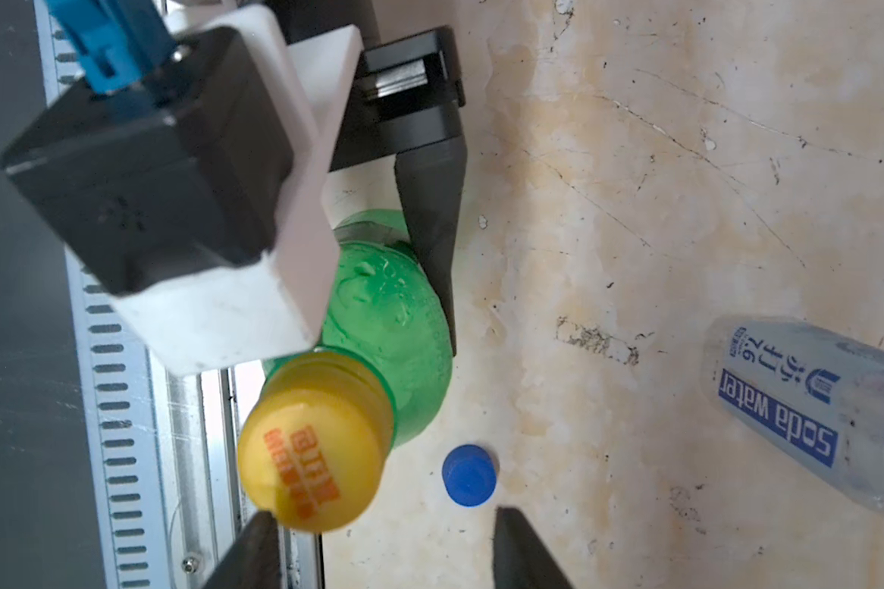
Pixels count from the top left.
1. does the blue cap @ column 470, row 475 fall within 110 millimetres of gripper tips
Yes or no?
No.
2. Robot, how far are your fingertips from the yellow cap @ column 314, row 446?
I'd put it at 0.9 inches.
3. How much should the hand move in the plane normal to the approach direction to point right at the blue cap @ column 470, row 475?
Go 1.9 inches to the right and 6.4 inches down.
